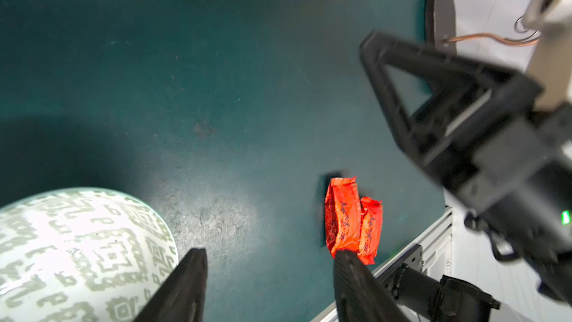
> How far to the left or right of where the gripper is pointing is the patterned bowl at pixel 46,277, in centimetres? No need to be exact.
Left: 15cm
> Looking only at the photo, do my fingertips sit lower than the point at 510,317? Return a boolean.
False
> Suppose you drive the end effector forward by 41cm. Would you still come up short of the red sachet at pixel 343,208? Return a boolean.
False
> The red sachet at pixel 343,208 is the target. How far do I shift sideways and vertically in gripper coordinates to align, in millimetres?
Right: 95mm, down: 155mm
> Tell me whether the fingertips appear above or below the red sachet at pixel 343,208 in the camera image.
Below
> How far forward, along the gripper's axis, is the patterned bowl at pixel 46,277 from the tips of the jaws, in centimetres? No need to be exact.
Approximately 4cm
